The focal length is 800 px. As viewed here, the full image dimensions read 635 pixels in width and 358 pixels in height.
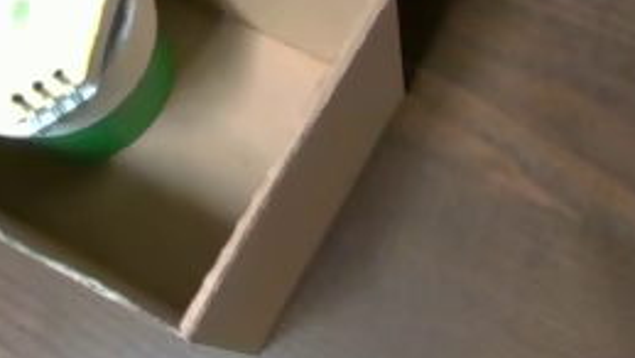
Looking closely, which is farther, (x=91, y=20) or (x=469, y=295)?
(x=469, y=295)

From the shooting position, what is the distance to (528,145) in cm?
34.6

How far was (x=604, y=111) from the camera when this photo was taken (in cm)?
34.5

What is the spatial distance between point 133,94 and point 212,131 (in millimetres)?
50

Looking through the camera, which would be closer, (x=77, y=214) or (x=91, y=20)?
(x=91, y=20)

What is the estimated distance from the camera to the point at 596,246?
330 mm

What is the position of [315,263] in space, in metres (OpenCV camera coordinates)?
(-0.001, 0.037, 0.345)

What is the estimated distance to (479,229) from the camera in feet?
1.113

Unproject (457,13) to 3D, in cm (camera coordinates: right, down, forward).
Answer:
(6.2, -7.3, 36.6)

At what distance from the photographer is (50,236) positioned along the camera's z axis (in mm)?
365

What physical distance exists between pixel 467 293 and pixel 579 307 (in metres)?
0.046

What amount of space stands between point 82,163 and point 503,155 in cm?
19.1

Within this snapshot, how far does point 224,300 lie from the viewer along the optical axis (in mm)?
257

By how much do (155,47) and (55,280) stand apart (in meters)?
0.116

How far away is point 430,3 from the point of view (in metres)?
0.369

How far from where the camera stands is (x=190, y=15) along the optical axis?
0.382 m

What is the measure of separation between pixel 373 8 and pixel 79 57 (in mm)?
104

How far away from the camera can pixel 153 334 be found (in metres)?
0.347

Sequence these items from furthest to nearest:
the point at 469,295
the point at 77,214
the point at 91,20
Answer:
the point at 77,214
the point at 469,295
the point at 91,20

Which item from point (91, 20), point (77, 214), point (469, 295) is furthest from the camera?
point (77, 214)

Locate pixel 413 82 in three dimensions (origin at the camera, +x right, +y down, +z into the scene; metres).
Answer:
(0.042, -0.042, 0.361)

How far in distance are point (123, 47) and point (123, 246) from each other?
0.327ft
